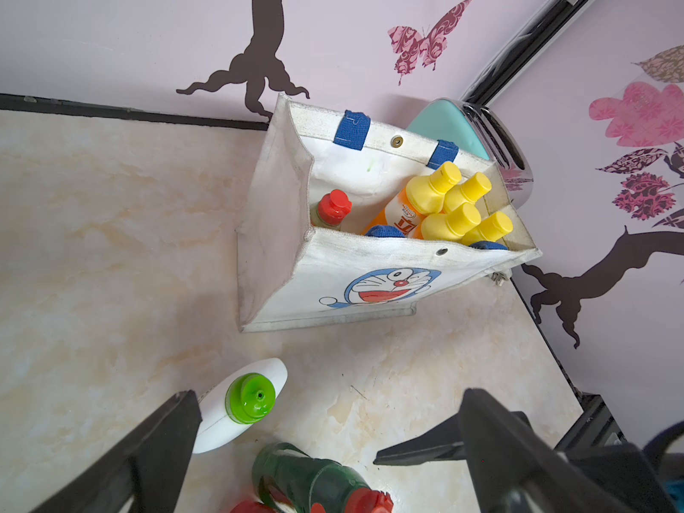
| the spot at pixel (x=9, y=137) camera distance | 34 cm |
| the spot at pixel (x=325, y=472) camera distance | 23 cm |
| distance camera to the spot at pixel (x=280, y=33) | 46 cm |
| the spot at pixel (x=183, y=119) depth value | 49 cm |
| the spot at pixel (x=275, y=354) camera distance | 40 cm |
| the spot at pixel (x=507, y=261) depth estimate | 36 cm |
